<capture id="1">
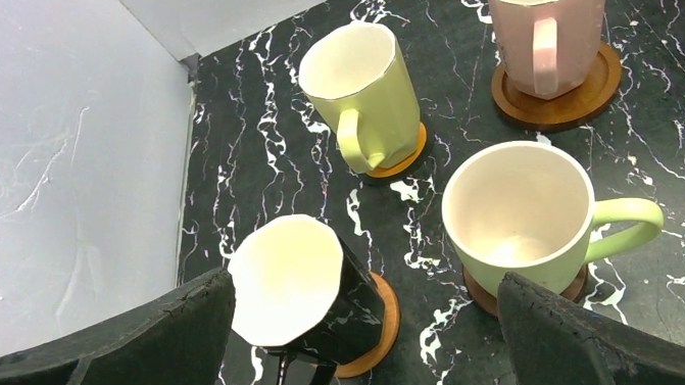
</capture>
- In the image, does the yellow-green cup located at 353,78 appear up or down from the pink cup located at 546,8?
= down
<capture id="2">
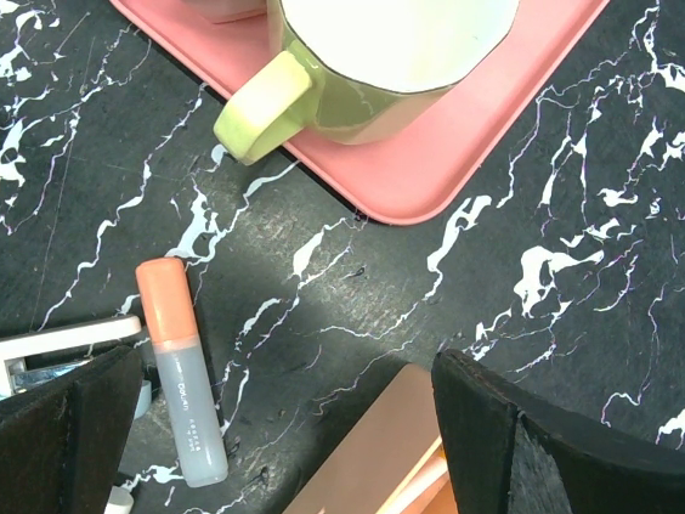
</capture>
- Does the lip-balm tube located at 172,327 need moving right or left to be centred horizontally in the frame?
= right
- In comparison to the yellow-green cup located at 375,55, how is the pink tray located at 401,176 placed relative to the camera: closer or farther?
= farther
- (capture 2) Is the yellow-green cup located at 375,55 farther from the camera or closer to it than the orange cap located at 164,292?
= closer
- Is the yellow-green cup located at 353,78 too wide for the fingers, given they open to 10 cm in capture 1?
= nope
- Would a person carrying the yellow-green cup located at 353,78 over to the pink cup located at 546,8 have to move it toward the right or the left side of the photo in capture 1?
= right
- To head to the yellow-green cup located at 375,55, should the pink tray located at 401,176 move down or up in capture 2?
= up
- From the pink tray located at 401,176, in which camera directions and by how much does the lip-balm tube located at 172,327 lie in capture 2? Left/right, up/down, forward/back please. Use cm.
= left by 11.7, down by 7.9 and back by 2.0
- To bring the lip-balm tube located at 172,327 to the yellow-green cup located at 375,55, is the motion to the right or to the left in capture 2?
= right
